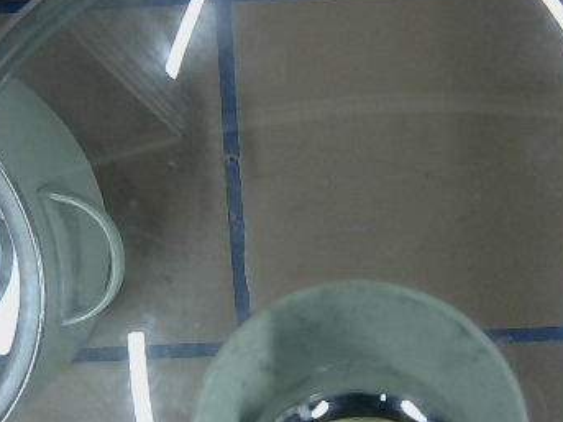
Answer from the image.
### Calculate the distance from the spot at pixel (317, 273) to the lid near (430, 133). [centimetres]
Roughly 12.1 centimetres.

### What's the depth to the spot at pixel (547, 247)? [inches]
Roughly 20.0 inches.

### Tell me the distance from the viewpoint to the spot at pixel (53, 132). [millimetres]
Roughly 463 millimetres.

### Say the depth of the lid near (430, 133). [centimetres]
Roughly 49.7 centimetres.

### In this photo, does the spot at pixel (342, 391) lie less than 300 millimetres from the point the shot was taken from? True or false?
True.

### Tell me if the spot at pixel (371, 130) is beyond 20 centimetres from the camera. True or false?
True.

